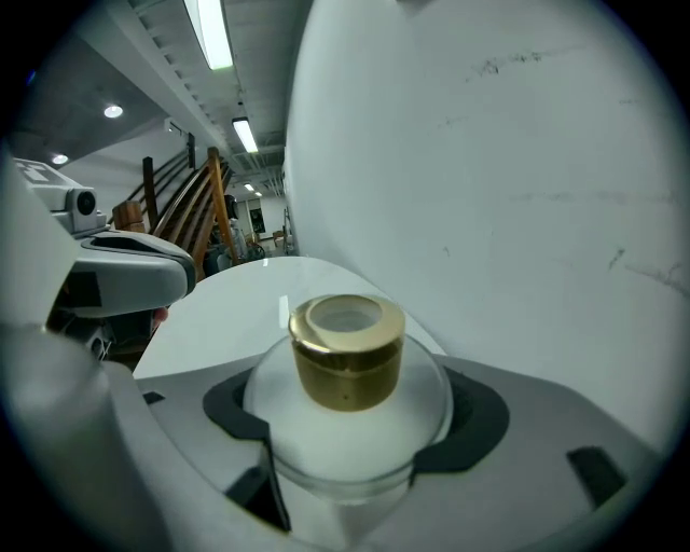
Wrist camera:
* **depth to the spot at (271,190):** 160.0in
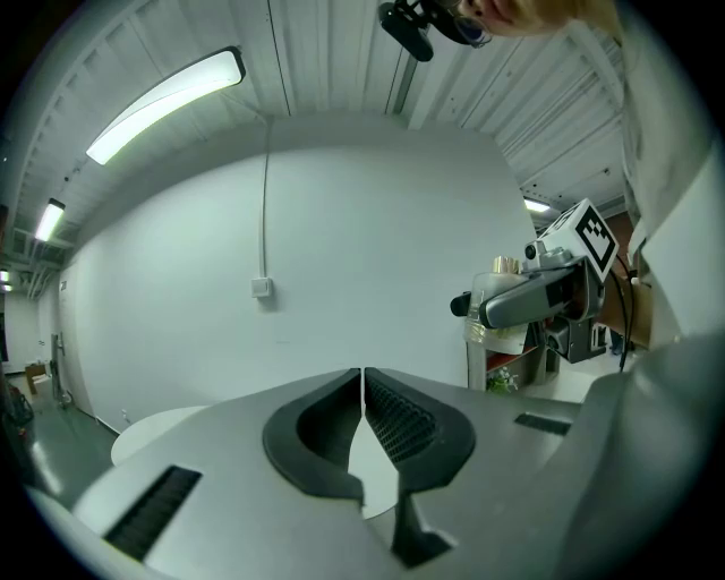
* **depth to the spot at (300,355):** 29.4in
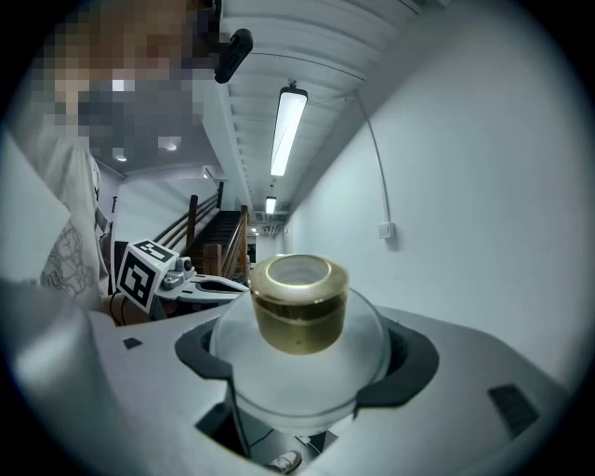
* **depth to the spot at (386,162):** 28.1in
